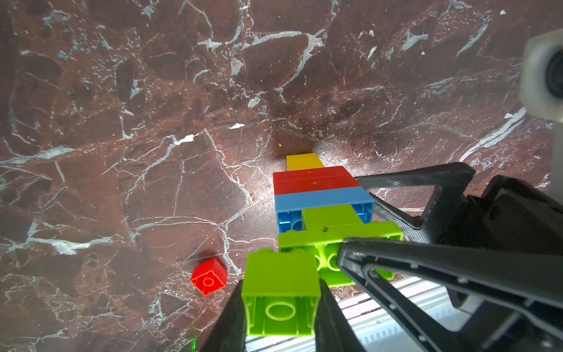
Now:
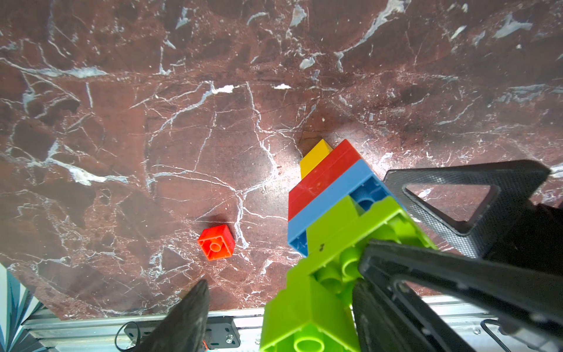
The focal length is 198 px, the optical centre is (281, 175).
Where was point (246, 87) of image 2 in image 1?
[205, 133]
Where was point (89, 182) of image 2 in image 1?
[74, 251]
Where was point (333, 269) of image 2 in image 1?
moved
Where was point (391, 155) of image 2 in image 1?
[347, 161]
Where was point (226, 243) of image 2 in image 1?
[218, 275]
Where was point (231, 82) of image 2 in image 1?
[191, 132]
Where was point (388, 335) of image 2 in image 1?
on the gripper
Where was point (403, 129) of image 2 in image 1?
[351, 137]
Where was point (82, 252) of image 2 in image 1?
[79, 320]
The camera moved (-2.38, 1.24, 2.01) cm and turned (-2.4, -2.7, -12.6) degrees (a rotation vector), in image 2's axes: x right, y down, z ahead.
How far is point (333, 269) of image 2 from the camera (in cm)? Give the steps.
Same point in image 1: it moved, so can't triangulate
Depth ≈ 9.3 cm
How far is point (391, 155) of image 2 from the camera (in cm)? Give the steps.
Same point in image 1: (347, 161)
Lens distortion: small
With the camera's turn undone = (347, 161) rotated by (2.4, 2.7, 12.6) degrees = (360, 168)
Parallax in x = 360 - 391 = -31 px
Pixels from centre = 360 - 281 = 79 px
Depth = (focal length × move right - pixels from centre × move ahead) / parallax = (198 × (-2.38) - 79 × 2.01) / (-31) = (-471.24 - 158.79) / (-31) = -630.03 / (-31) = 20.3 cm
